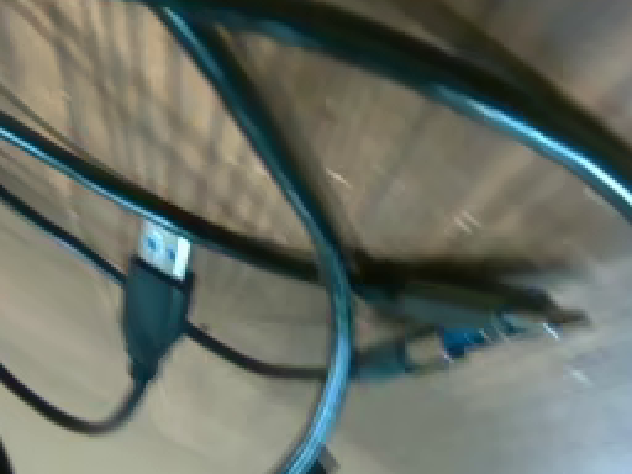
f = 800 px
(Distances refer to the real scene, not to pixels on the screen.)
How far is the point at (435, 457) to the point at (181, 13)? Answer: Roughly 0.205 metres
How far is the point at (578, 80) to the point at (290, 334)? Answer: Roughly 0.144 metres
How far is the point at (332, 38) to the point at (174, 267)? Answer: Roughly 0.109 metres
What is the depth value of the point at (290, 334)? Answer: Roughly 0.221 metres
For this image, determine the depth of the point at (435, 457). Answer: Roughly 0.265 metres
